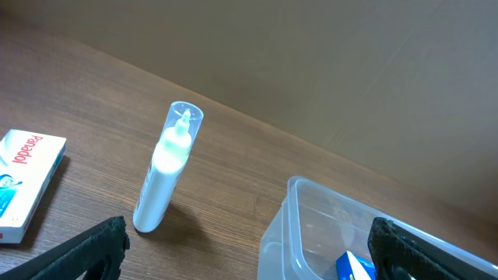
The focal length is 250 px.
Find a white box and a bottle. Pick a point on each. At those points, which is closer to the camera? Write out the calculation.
White box: pixel (32, 151), depth ≈ 24.8 cm
Bottle: pixel (184, 119), depth ≈ 22.1 cm
Comparison: 22.1 < 24.8
Closer to the camera: bottle
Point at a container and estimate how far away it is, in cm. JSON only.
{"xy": [319, 229], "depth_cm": 31.3}
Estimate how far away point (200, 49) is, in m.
0.543
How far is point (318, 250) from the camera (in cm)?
33.2
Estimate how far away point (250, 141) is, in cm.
51.6
